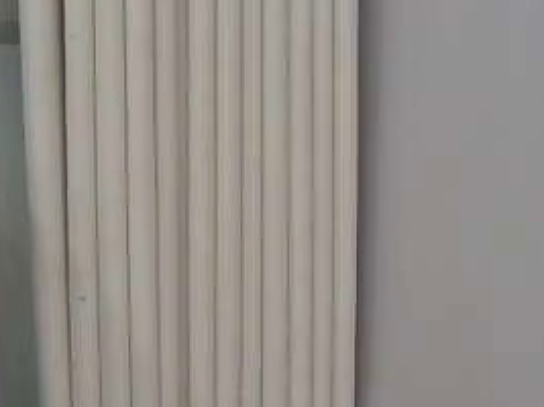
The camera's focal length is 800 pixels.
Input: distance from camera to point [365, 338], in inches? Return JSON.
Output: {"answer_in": 38.9}
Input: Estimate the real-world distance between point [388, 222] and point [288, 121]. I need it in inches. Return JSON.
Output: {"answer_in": 6.4}
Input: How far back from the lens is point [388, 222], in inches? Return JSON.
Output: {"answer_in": 37.0}
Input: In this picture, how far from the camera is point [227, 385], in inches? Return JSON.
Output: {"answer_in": 35.4}
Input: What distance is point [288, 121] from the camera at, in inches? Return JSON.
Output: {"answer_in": 35.4}
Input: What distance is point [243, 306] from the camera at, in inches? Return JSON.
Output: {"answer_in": 35.4}
